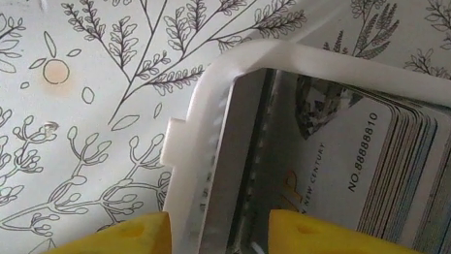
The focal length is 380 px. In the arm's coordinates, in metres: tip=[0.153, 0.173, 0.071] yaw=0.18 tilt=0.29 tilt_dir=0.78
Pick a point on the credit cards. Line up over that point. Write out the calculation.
Credit cards: at (427, 163)
Where the gripper would land: (204, 190)
Offset right in the image ≈ 0.062 m
Offset up in the image ≈ 0.008 m
Image right, in the arm's axes = (cos(yaw), sin(yaw)) = (cos(0.18), sin(0.18)) = (0.984, 0.179)
Image up, in the arm's axes = (-sin(yaw), cos(yaw)) = (-0.179, 0.984)
Move = offset right · image right + offset up · image up = 0.062 · (0.984, 0.179) + 0.008 · (-0.179, 0.984) = (0.060, 0.019) m
Goal = tip + move = (0.153, 0.173) + (0.060, 0.019) = (0.213, 0.192) m
Distance to move = √(0.060² + 0.019²) = 0.063 m
Lined up to begin with (within 0.02 m)? 0.063 ≥ 0.02, so no
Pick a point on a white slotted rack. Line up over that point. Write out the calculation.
White slotted rack: at (211, 107)
Where the gripper would land: (204, 190)
Offset right in the image ≈ 0.003 m
Offset up in the image ≈ 0.026 m
Image right, in the arm's axes = (cos(yaw), sin(yaw)) = (cos(0.18), sin(0.18)) = (0.984, 0.179)
Image up, in the arm's axes = (-sin(yaw), cos(yaw)) = (-0.179, 0.984)
Move = offset right · image right + offset up · image up = 0.003 · (0.984, 0.179) + 0.026 · (-0.179, 0.984) = (-0.002, 0.026) m
Goal = tip + move = (0.153, 0.173) + (-0.002, 0.026) = (0.151, 0.199) m
Distance to move = √((-0.002)² + 0.026²) = 0.026 m
Lined up to begin with (within 0.02 m)? 0.026 ≥ 0.02, so no
